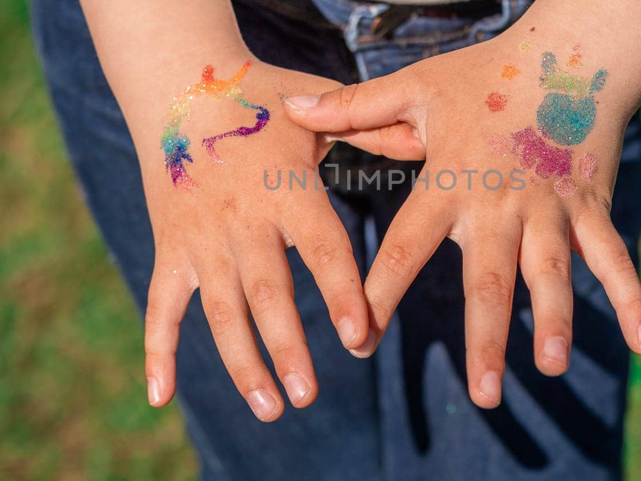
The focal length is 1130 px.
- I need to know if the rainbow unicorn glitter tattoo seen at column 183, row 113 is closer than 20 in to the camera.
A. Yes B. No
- A. Yes
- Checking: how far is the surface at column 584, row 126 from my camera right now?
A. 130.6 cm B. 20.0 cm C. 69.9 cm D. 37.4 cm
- D. 37.4 cm
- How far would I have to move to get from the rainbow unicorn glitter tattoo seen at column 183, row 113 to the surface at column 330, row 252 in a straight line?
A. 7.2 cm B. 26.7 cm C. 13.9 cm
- A. 7.2 cm
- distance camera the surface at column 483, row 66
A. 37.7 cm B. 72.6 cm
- A. 37.7 cm
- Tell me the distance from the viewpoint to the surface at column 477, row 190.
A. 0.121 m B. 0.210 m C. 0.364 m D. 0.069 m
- C. 0.364 m
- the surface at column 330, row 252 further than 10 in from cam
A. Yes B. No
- A. Yes
